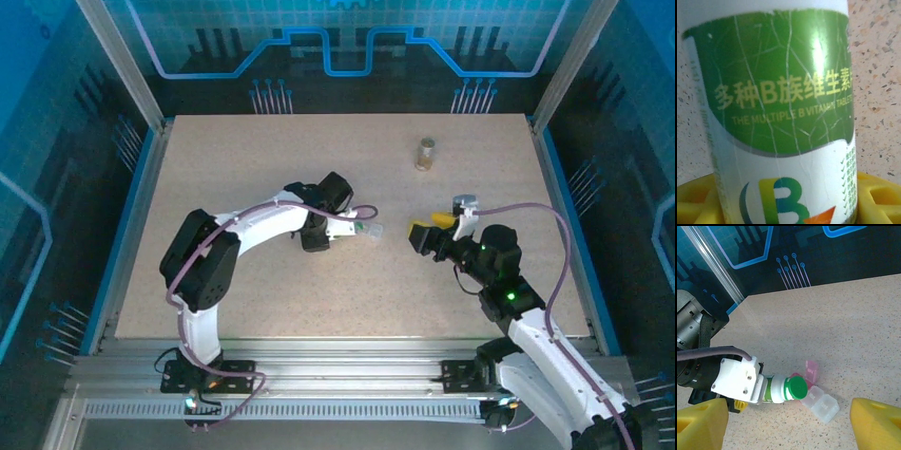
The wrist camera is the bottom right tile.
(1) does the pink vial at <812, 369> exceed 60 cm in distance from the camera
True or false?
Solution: false
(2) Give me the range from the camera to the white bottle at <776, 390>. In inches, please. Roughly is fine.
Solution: 11 in
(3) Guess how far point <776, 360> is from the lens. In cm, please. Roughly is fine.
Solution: 46 cm
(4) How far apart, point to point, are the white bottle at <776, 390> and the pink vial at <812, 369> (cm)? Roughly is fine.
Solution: 13 cm
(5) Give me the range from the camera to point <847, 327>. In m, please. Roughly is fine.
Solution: 0.44 m
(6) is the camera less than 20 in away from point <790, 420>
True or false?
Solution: true
